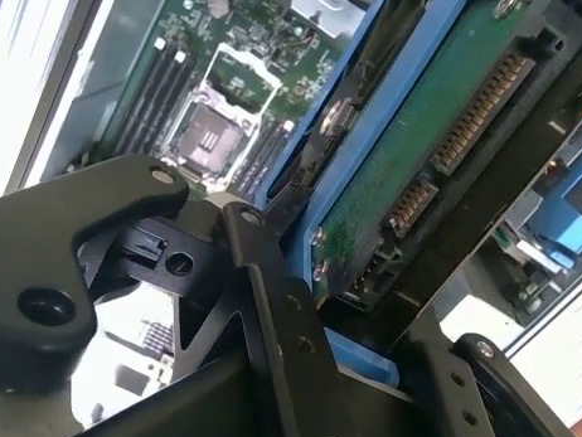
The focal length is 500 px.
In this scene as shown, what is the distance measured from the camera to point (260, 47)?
18.99 inches

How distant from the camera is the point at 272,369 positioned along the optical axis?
0.244 feet

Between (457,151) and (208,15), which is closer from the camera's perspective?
(457,151)

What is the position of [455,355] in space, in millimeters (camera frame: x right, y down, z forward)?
(39, 33, 116)

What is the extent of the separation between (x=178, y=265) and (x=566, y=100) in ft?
0.282

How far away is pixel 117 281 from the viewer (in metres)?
0.107

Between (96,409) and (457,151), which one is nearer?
(457,151)

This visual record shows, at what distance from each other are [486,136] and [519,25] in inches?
0.83

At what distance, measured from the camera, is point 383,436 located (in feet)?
0.276

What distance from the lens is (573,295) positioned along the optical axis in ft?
1.265

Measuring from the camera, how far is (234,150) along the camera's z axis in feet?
1.712

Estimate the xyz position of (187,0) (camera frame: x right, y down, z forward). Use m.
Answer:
(-0.095, -0.200, 0.469)

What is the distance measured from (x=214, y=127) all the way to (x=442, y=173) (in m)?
0.433

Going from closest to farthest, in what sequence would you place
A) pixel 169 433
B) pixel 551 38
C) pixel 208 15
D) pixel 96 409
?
1. pixel 169 433
2. pixel 551 38
3. pixel 208 15
4. pixel 96 409

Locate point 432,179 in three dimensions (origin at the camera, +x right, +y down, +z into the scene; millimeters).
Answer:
(30, -8, 104)

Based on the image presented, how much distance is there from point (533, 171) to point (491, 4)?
0.123ft

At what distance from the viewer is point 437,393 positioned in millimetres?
91

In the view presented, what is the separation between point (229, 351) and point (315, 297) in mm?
35

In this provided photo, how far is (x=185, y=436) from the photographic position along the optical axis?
0.067 m

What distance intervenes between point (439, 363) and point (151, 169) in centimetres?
7.4

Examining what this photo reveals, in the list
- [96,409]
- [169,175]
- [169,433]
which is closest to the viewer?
[169,433]

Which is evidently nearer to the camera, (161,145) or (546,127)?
(546,127)

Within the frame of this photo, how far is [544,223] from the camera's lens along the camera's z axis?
397mm
